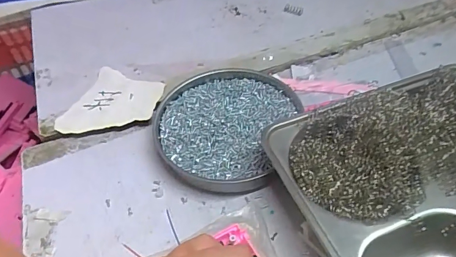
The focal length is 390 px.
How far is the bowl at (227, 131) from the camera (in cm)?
37.0
